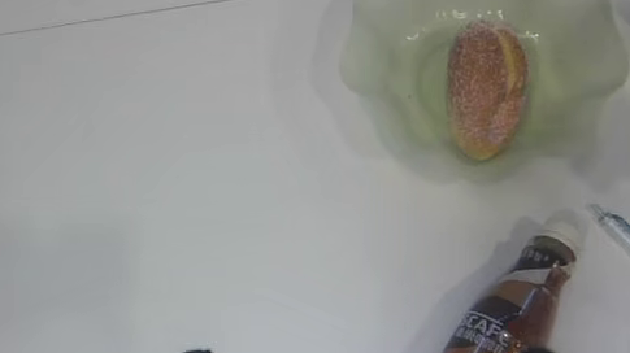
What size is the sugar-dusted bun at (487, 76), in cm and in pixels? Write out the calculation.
Real span ≈ 10.5 cm
Endpoints: (484, 159), (489, 24)
Span in pixels = √((489 − 484)² + (159 − 24)²) = 135 px
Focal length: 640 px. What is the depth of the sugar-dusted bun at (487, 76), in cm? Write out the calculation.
Distance = focal length × real span ÷ span in pixels = 640 × 10.5 ÷ 135 = 49.8 cm
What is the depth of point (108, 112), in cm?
56.3
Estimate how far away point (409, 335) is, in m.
0.486
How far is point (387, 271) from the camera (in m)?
0.502
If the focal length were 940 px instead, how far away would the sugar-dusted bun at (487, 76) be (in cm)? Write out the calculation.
Distance = focal length × real span ÷ span in pixels = 940 × 10.5 ÷ 135 = 73.1 cm
